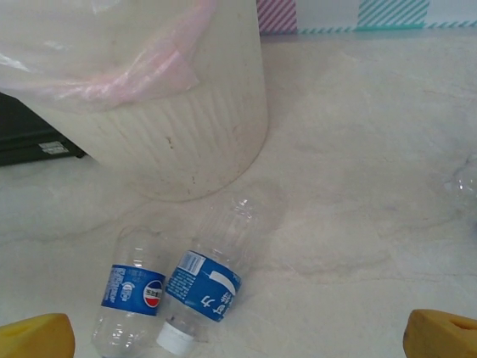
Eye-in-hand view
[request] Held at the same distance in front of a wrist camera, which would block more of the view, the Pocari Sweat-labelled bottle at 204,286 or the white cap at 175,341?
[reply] the Pocari Sweat-labelled bottle
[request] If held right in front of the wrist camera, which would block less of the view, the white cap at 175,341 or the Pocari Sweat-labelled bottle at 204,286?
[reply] the white cap
